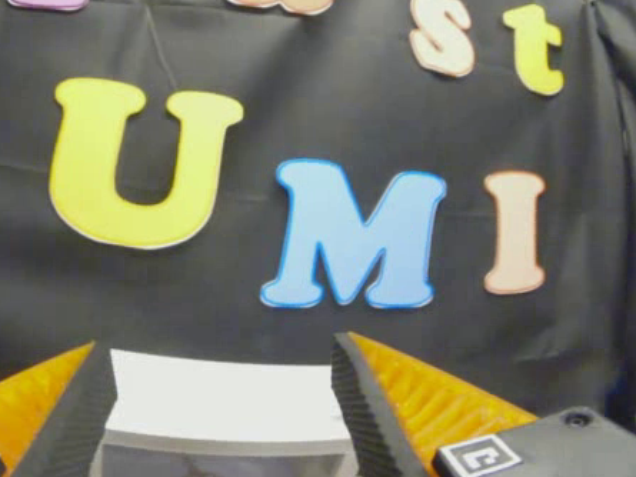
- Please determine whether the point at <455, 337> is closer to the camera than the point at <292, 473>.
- Nope.
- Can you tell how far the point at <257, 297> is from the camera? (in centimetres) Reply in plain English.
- The point at <257, 297> appears at a camera distance of 82.4 centimeters.
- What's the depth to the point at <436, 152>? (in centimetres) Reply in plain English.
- The distance from the camera to the point at <436, 152> is 93.2 centimeters.
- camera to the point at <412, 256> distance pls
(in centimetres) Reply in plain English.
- The estimated depth of the point at <412, 256> from the camera is 90.5 centimeters.
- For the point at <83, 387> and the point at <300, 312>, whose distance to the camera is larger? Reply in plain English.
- In terms of distance to the camera, between the point at <83, 387> and the point at <300, 312> the larger belongs to the point at <300, 312>.
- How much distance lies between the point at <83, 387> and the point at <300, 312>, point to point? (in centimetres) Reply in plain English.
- A straight line from the point at <83, 387> to the point at <300, 312> would be 73.7 centimeters long.
